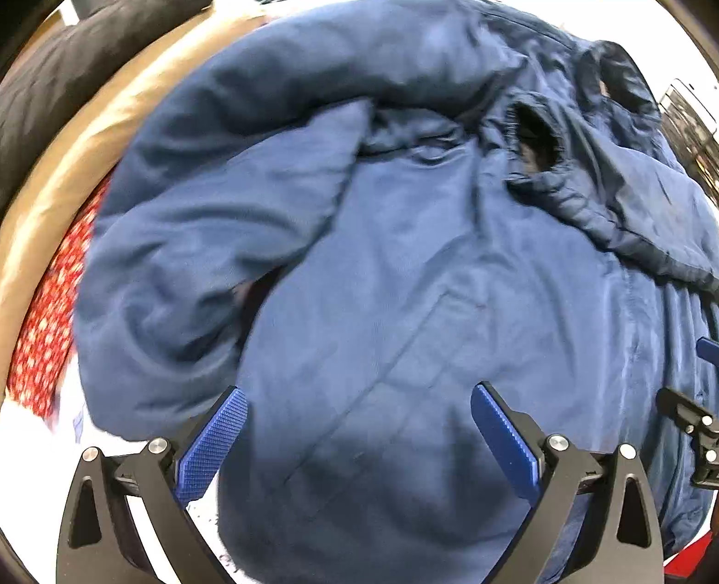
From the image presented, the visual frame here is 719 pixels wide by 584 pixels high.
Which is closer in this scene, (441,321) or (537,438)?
(537,438)

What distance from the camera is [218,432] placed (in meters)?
0.082

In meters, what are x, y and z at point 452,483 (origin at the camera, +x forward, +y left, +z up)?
(0.119, -0.049, -0.101)

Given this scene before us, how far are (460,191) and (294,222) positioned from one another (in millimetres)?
127

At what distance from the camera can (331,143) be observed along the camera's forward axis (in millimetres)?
189

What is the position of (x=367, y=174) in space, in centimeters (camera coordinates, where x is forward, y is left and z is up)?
(21.2, -0.6, 9.4)

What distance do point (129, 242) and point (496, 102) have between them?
13.39 inches

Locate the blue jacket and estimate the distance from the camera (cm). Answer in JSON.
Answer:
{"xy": [406, 293], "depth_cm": 16.6}

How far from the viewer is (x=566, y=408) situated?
0.131m

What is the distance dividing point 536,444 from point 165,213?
209 mm

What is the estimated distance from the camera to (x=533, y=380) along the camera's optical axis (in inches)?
5.52

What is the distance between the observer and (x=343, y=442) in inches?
5.19

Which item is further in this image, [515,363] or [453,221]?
[453,221]

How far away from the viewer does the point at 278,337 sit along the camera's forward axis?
15.3cm

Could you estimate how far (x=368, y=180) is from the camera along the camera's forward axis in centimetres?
20.9

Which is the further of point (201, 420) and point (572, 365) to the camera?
point (572, 365)

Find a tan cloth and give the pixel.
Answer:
[84,146]

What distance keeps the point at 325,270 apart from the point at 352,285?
0.019 metres

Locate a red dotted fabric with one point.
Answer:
[48,289]

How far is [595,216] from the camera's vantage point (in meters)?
0.155
